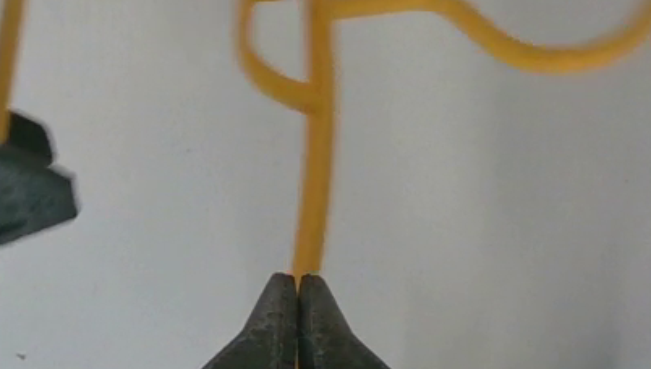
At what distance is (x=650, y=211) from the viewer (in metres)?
0.314

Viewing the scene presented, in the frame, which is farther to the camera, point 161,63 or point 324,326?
point 161,63

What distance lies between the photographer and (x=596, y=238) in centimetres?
31.5

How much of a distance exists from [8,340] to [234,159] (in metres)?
0.133

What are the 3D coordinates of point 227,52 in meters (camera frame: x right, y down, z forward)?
(-0.043, -0.057, 0.304)

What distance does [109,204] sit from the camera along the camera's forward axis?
308 millimetres

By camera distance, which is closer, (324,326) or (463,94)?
(324,326)

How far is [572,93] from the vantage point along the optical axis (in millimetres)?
309

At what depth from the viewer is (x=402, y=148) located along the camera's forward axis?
0.309 meters

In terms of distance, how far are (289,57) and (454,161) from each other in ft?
0.280

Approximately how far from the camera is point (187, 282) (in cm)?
31.2

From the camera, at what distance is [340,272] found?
0.313 m

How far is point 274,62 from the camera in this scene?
0.305 meters

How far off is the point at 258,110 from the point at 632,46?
0.542 feet

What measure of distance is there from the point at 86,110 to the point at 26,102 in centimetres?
2.7

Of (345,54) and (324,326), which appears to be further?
(345,54)

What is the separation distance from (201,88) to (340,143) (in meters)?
0.065

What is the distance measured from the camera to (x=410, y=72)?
1.007 feet

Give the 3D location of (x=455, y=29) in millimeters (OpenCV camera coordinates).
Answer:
(56, -67, 306)

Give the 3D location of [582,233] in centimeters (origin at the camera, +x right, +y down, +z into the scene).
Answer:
(11.4, 2.2, 31.5)

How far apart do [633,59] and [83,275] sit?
10.31 inches
